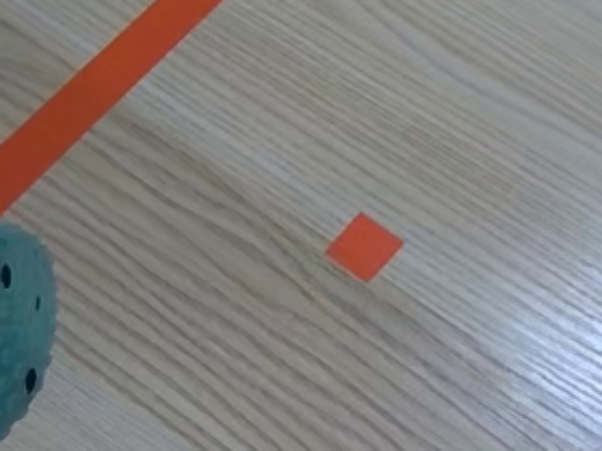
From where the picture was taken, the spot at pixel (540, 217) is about 296 mm away.
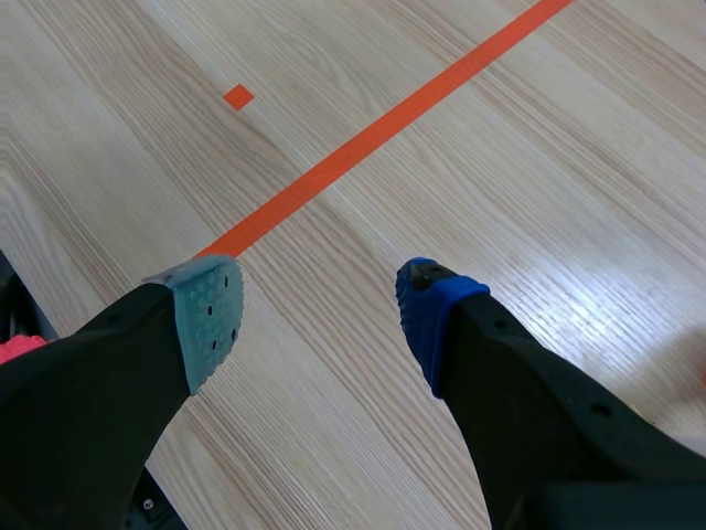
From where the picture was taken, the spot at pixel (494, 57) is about 373 mm away.
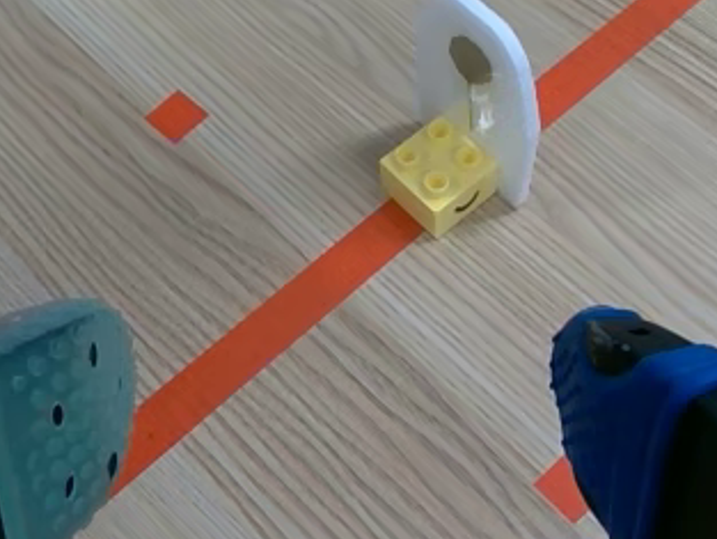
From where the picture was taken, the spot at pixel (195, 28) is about 406 mm away.
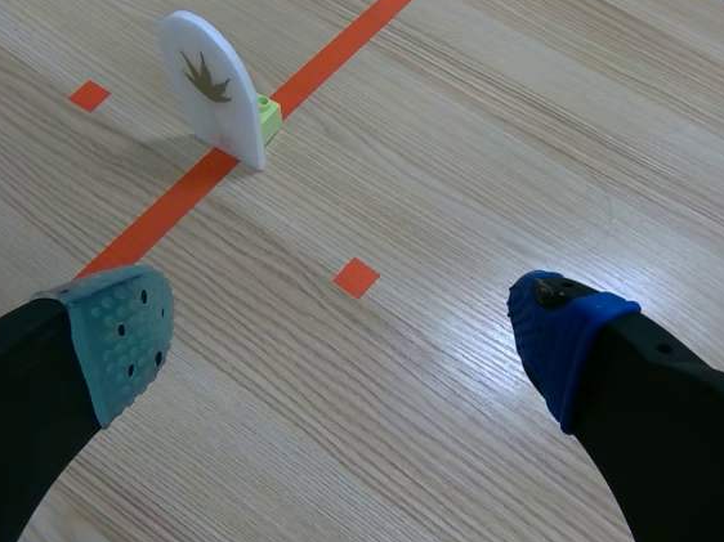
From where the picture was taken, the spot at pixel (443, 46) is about 373 mm away.
